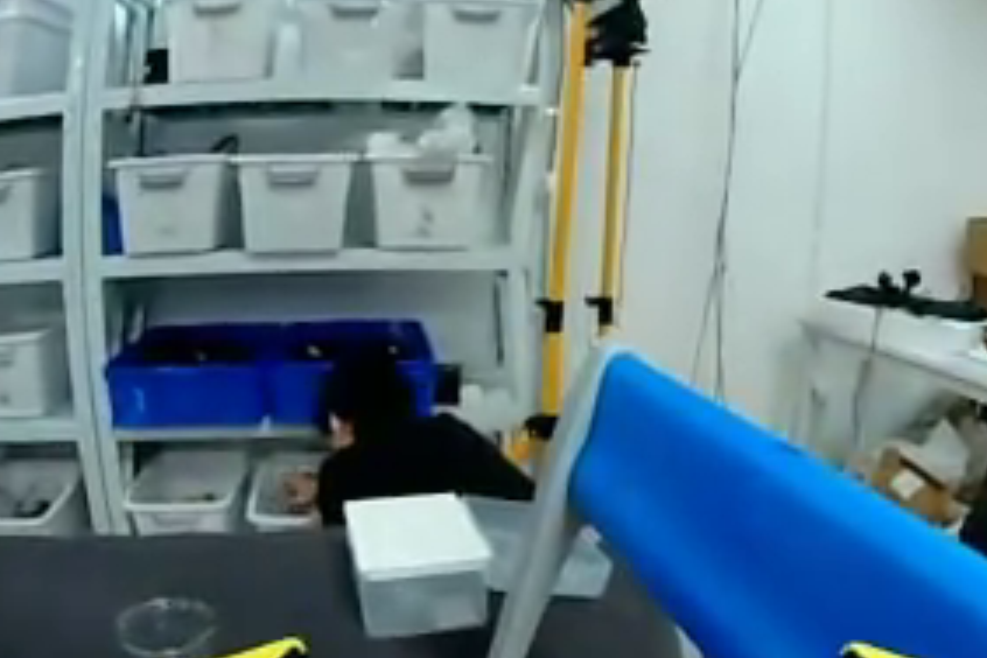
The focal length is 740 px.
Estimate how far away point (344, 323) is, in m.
2.224
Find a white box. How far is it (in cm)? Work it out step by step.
Pixel: (418, 547)
Edges: (355, 572), (490, 555)
Size in the image = √((490 - 355)² + (572 - 555)²) = 136 px
Physical size ≈ 10.6 cm
Depth = focal length · physical size / size in the image = 740 · 10.6 / 136 = 57.7 cm
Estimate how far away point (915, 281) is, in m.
2.196
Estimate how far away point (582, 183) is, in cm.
238.2
